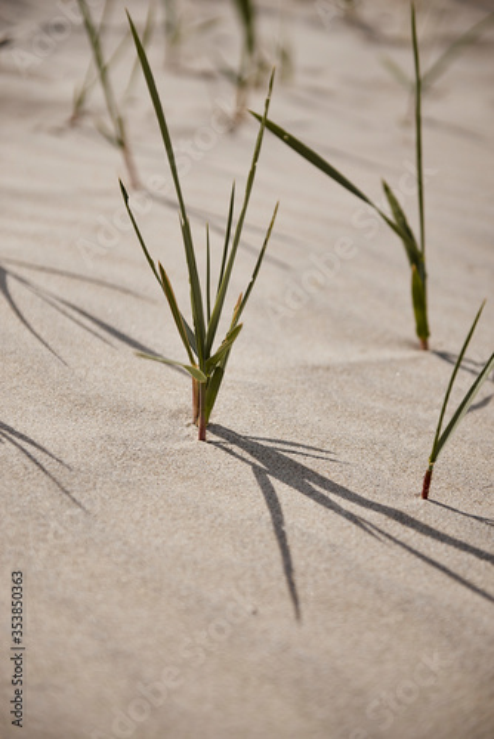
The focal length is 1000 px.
camera depth of the clump of dune grass @ (200, 297) ... 575 mm
object length the clump of dune grass @ (200, 297) ... 251 mm
the green grass blade @ (181, 198) z-depth ... 542 mm
real distance the clump of dune grass @ (200, 297) to the green grass blade @ (181, 198) ... 61 mm
